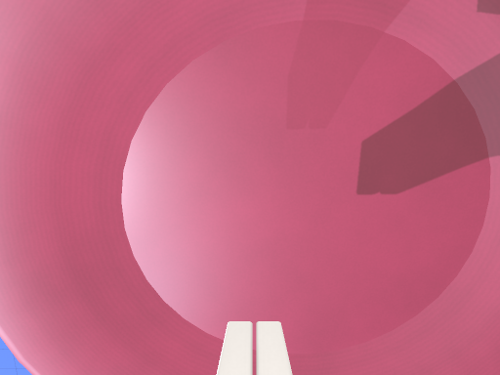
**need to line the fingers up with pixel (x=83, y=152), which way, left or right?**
The answer is left.

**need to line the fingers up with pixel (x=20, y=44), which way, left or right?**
The answer is left.

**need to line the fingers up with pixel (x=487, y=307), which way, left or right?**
The answer is right.

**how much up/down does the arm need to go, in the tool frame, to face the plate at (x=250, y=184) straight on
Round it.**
It's 2 cm up.

